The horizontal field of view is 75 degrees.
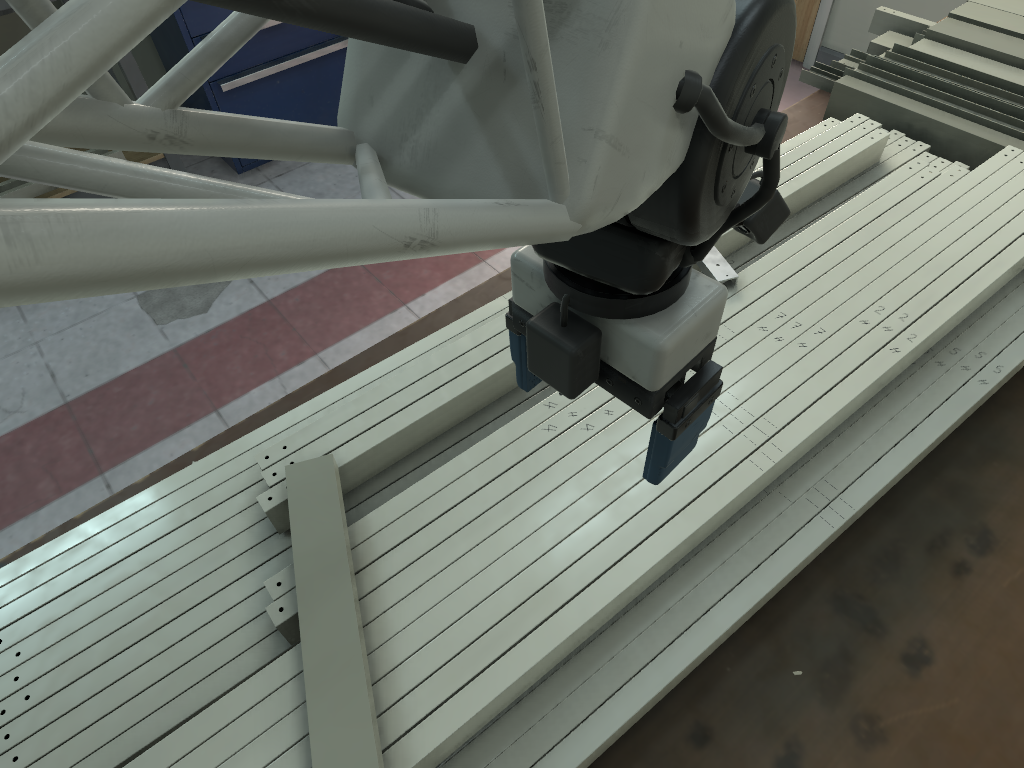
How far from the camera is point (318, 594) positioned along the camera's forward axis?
0.488 metres

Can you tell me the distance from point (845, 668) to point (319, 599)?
414 millimetres

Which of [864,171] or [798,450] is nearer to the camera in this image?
[798,450]

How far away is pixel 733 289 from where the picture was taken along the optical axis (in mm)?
705

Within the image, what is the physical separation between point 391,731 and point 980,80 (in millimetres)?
1180

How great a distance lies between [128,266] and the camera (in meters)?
0.071

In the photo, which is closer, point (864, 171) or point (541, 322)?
point (541, 322)

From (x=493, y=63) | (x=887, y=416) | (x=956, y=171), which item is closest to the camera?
(x=493, y=63)

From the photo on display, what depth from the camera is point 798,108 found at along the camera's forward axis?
1.088 meters

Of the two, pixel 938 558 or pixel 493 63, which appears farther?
pixel 938 558

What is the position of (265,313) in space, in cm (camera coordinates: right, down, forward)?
(-75.0, -21.4, 204.0)

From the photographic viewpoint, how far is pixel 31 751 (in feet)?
1.587

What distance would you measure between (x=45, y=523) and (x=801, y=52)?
3.211 meters

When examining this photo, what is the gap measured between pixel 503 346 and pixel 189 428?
1.394 metres

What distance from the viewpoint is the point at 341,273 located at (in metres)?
2.145

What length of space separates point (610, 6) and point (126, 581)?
0.598 metres

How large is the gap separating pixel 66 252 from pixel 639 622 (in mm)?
520

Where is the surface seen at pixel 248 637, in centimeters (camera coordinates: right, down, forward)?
(-20.8, 20.0, 53.0)

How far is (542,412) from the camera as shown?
61.1cm

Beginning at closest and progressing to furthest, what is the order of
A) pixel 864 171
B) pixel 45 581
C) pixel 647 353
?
pixel 647 353, pixel 45 581, pixel 864 171

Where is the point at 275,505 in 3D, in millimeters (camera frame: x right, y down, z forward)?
(-197, 101, 560)

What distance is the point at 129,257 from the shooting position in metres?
0.071

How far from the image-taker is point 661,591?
540 mm
